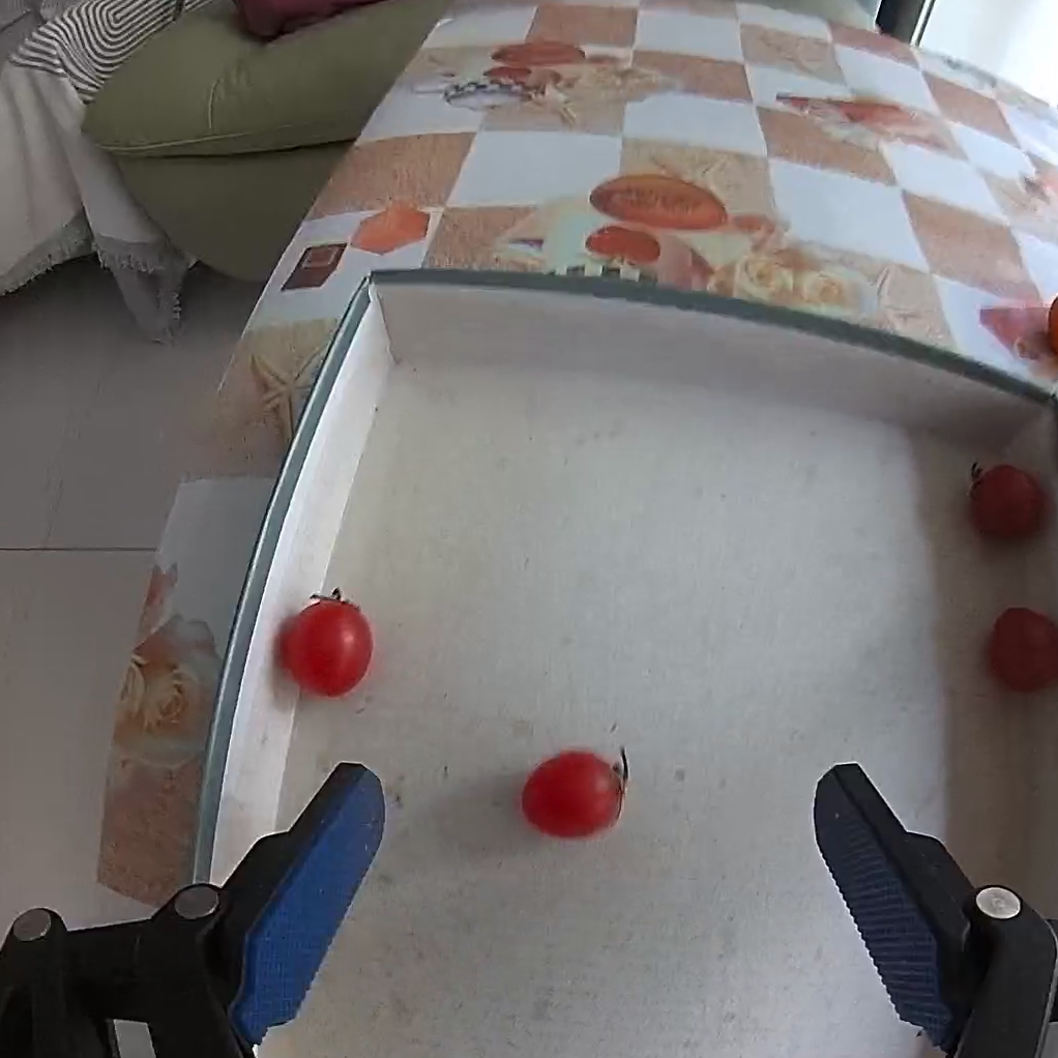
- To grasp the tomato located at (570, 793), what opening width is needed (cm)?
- 2.2 centimetres
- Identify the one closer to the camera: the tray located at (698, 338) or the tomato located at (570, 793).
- the tomato
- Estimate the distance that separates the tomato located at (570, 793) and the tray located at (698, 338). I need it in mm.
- 124 millimetres
